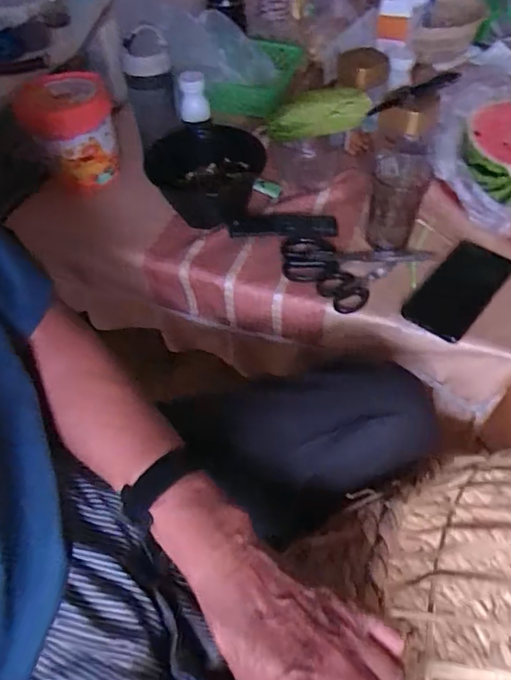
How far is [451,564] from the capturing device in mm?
757

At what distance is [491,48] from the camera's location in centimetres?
100.1

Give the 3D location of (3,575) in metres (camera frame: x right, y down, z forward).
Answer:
(-0.151, 0.141, 0.318)

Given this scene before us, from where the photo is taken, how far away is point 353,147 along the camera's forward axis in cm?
82.0

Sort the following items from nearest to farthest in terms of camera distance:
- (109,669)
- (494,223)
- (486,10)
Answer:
(109,669)
(494,223)
(486,10)

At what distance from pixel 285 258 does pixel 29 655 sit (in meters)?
0.508

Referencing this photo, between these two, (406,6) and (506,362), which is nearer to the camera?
(506,362)

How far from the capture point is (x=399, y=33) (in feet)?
2.733

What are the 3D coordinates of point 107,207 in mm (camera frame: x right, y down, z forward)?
(-218, -195, 765)

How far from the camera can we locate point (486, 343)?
60.5 centimetres

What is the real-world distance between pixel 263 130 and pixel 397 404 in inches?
17.31

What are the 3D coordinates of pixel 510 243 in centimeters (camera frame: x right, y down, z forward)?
(33.2, -12.6, 68.2)

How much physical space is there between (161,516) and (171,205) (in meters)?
0.511

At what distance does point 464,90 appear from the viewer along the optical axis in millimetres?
728

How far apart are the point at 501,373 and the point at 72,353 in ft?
1.567

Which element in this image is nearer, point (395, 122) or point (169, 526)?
point (169, 526)

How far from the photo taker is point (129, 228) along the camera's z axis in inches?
29.08

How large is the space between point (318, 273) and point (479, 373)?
0.745ft

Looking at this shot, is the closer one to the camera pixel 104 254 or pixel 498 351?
pixel 498 351

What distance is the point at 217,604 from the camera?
35.5 centimetres

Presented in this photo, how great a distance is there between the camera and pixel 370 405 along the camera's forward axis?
0.500 m

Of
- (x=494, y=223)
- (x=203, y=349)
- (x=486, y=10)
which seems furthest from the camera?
(x=486, y=10)

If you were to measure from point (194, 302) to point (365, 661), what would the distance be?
0.493m
